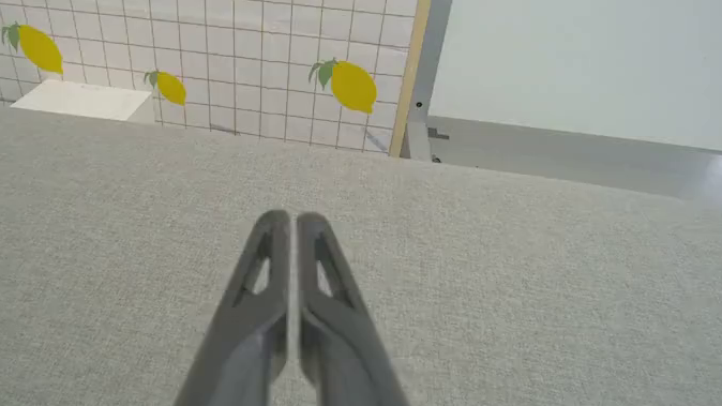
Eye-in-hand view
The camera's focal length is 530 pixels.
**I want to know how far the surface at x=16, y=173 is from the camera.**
The surface at x=16, y=173 sits about 34.4 cm away.

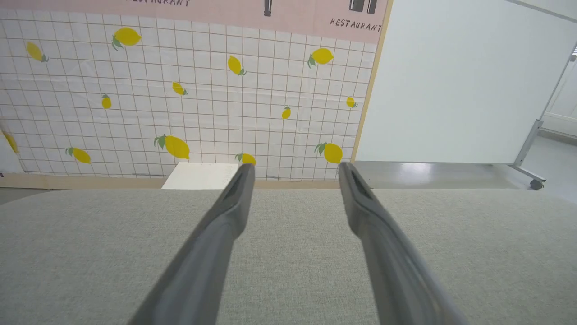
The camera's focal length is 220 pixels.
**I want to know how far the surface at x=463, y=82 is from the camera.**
The surface at x=463, y=82 sits about 102.0 cm away.

